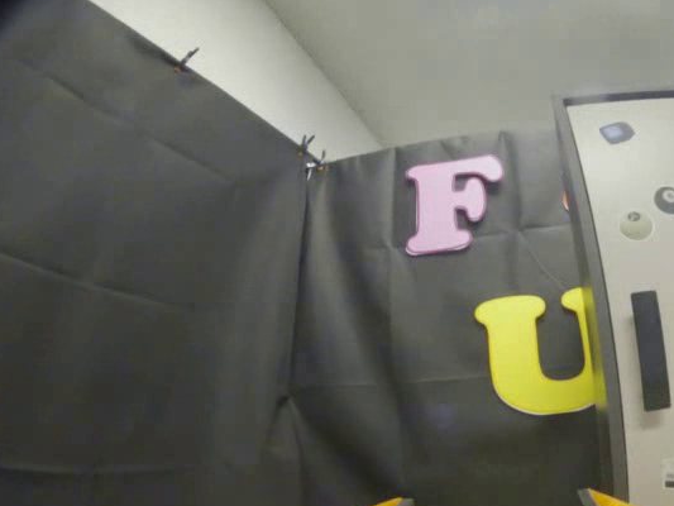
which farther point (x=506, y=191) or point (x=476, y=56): Point (x=476, y=56).
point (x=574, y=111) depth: 535mm.
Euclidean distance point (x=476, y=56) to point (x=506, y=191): 1607mm.
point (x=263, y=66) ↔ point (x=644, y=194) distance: 1945mm.
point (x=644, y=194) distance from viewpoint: 413mm.
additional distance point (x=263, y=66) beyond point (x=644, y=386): 1551mm.
